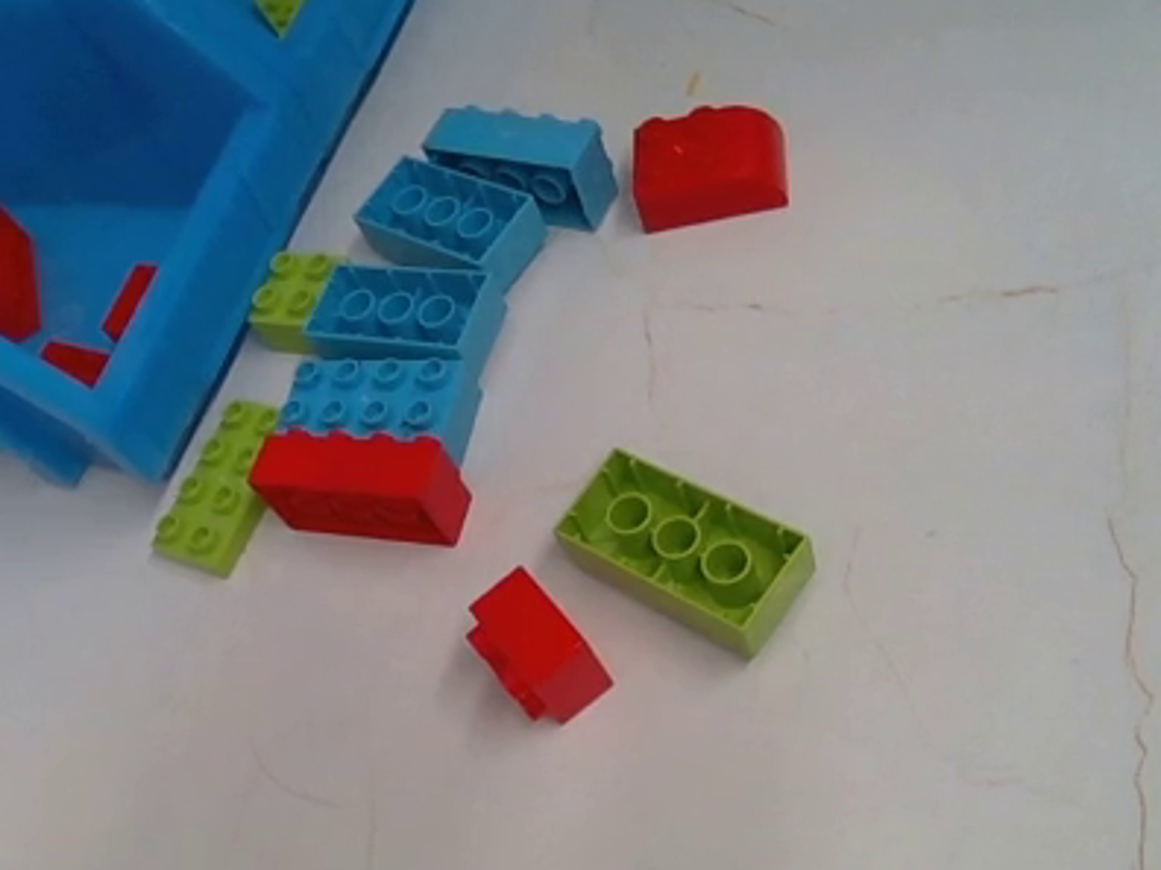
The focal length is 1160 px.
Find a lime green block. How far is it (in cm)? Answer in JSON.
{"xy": [719, 566], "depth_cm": 31.2}
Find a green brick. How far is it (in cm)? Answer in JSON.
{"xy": [294, 279], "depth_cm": 42.2}
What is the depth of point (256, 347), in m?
0.44
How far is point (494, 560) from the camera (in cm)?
35.8
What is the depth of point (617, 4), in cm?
44.9
